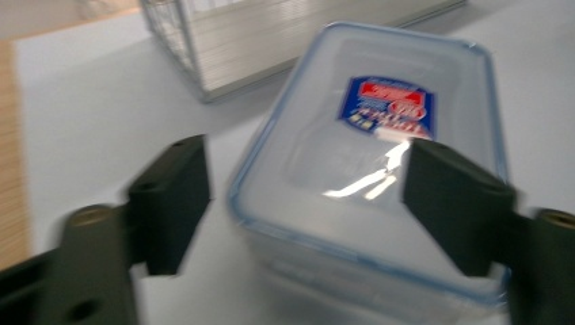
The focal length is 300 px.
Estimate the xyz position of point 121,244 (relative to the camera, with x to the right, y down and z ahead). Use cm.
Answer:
(-3.4, 1.7, 6.0)

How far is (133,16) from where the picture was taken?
37.9 centimetres

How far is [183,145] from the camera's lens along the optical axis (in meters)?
0.097

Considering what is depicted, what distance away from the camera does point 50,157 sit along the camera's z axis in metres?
0.232

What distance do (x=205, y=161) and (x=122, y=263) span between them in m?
0.050

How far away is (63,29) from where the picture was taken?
0.354 m

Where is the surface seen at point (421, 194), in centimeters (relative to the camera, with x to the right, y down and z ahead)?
(4.4, 1.0, 9.6)

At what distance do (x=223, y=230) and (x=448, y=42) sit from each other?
0.204 m

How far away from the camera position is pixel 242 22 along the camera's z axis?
342 mm

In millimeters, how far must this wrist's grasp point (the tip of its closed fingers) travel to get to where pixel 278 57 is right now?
214

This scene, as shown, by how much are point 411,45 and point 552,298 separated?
19.1 centimetres

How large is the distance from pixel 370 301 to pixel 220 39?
287 millimetres

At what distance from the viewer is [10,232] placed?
192 mm

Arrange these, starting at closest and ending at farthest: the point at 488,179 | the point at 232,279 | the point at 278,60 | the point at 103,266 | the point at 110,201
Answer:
the point at 103,266
the point at 488,179
the point at 232,279
the point at 110,201
the point at 278,60

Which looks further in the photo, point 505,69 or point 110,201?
point 505,69

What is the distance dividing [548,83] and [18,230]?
0.468m

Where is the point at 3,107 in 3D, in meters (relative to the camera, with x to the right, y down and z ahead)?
(-0.259, -0.050, 0.267)

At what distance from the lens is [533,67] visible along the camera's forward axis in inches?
12.27

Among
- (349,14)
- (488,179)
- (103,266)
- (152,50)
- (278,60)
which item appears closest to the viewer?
(103,266)

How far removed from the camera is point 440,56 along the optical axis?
0.200m

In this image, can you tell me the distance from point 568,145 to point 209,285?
300mm

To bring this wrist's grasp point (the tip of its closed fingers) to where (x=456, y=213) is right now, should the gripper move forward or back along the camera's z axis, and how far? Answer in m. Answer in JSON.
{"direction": "back", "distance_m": 0.030}

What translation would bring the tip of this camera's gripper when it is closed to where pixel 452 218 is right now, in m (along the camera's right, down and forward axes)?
(0.037, 0.014, -0.028)

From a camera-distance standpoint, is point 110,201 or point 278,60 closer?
point 110,201

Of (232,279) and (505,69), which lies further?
(505,69)

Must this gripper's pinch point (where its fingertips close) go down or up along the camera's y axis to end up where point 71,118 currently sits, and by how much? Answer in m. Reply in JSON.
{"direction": "up", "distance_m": 0.041}

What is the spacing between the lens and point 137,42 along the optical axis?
1.112 ft
